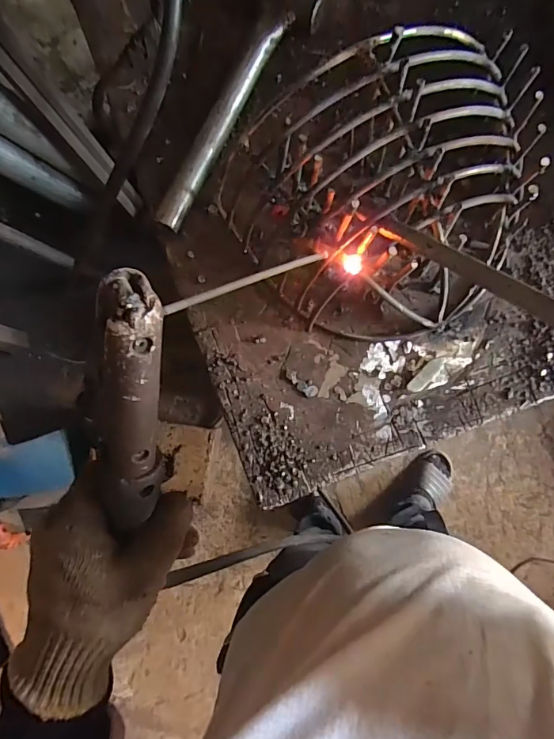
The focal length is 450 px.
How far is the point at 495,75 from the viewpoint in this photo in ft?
1.074

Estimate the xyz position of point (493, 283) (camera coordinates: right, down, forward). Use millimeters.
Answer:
(117, -46, 242)

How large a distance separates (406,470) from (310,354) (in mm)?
955

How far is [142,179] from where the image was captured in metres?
0.391

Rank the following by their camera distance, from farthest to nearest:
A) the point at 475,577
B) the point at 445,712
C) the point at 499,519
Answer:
the point at 499,519, the point at 475,577, the point at 445,712

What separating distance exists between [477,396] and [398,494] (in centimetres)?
91.9

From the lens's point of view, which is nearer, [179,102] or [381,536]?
[381,536]

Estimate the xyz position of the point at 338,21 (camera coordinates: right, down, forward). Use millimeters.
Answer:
(56, -319, 409)

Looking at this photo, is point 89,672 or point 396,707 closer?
point 396,707

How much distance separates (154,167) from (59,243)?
1192mm

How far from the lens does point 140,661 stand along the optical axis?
120.8 cm

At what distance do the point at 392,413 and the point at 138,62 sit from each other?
14.47 inches

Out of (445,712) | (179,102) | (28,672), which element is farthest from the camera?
(179,102)

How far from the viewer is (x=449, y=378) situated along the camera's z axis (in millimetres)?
368

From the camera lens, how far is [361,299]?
37.5 centimetres

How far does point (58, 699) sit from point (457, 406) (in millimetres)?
331

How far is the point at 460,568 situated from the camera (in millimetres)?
304

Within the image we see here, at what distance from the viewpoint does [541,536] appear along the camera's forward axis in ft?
3.890

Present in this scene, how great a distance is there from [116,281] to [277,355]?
0.613 feet

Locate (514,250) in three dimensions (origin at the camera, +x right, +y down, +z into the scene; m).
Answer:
(0.205, -0.103, 0.384)

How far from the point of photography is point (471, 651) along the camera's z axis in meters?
0.241

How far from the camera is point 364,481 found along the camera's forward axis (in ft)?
4.039

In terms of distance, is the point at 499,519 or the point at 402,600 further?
the point at 499,519
